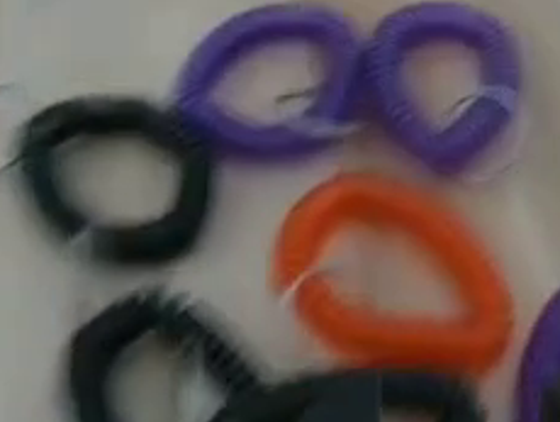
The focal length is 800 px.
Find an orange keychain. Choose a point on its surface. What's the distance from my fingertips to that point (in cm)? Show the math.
Where the fingertips would meet: pixel (460, 401), depth ≈ 10.9 cm
Orange keychain: pixel (395, 342), depth ≈ 16.6 cm
Forward = object depth - fingertip depth = 16.6 - 10.9 = 5.7 cm
Right of the fingertips ≈ -0.8 cm
Down from the fingertips ≈ -0.3 cm
Total distance = sqrt(forward^2 + right^2 + down^2) = sqrt(5.7^2 + (-0.8)^2 + (-0.3)^2) = 5.8 cm
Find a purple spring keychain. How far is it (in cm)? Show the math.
Position in the image: (271, 25)
Edges: (178, 81), (359, 81)
Size in pixels = 359 - 178 = 181 px
True size ≈ 4.8 cm
Distance = focal length * true size / size in pixels = 800 * 4.8 / 181 = 21.2 cm
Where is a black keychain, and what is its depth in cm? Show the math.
Position in the image: (76, 118)
Edges: (23, 179), (213, 179)
Size in pixels = 213 - 23 = 190 px
True size ≈ 4.5 cm
Distance = focal length * true size / size in pixels = 800 * 4.5 / 190 = 18.9 cm
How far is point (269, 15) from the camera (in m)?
0.22
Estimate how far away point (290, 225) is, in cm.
18.3
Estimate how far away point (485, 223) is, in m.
0.19
